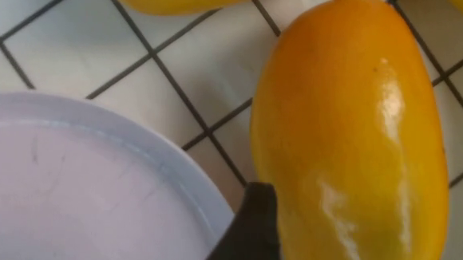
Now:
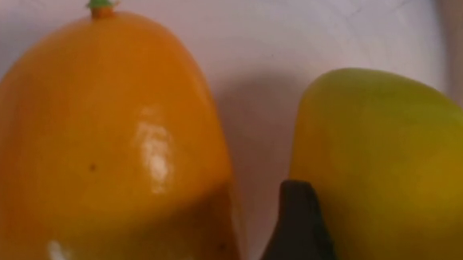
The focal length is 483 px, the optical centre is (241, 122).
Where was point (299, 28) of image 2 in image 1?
[80, 222]
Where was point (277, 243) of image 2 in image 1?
on the gripper
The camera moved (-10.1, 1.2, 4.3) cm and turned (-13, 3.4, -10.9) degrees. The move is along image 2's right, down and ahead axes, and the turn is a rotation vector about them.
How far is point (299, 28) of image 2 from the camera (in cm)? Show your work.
Same point in image 1: (80, 222)
Lens distortion: small
With the camera's turn undone = (80, 222) rotated by (13, -3.4, 10.9) degrees = (44, 78)
Disparity in x = 44 - 299 = -255 px
Pixels from centre = 44 - 241 = -197 px
Depth = (focal length · move right - pixels from centre · move ahead) / disparity = (483 · (-10.1) - (-197) · 4.3) / (-255) = (-4878.3 - (-847.1)) / (-255) = -4031.2 / (-255) = 15.8 cm
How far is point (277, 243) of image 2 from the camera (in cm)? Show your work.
Same point in image 1: it moves with the camera, so can't triangulate
Estimated depth ≈ 8.1 cm
